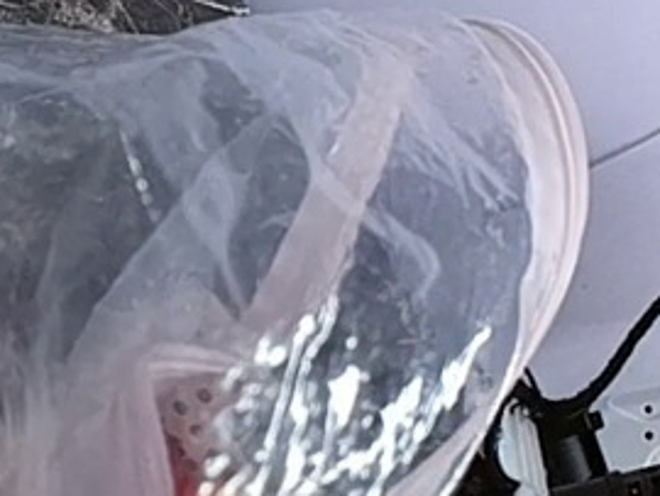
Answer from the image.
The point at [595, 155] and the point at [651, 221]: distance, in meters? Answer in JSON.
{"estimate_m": 0.080}

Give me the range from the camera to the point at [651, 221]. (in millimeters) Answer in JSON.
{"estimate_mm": 759}

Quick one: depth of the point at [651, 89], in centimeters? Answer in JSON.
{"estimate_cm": 73.2}

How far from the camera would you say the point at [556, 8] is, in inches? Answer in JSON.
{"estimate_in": 29.4}

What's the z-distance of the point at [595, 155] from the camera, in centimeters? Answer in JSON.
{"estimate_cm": 76.5}

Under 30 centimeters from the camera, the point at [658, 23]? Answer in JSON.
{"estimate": false}

